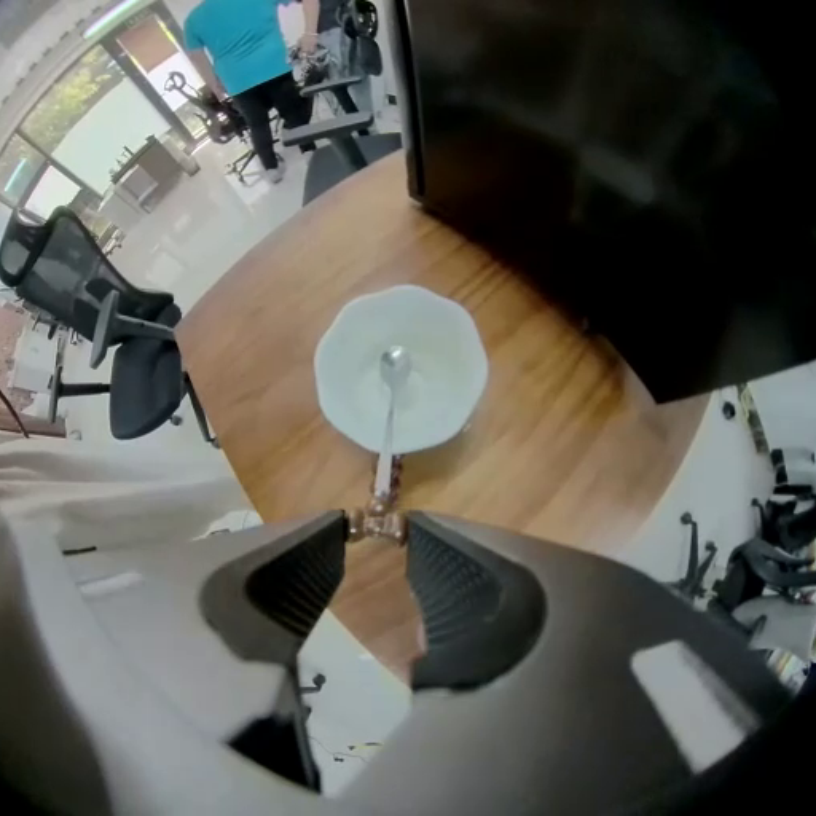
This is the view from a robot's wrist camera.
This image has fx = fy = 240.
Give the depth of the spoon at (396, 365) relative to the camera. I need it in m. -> About 0.146 meters.
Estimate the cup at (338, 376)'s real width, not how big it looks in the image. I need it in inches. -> About 4.0 inches.
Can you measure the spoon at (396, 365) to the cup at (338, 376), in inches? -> About 1.4 inches.
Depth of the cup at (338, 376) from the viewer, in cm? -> About 15.0 centimeters.
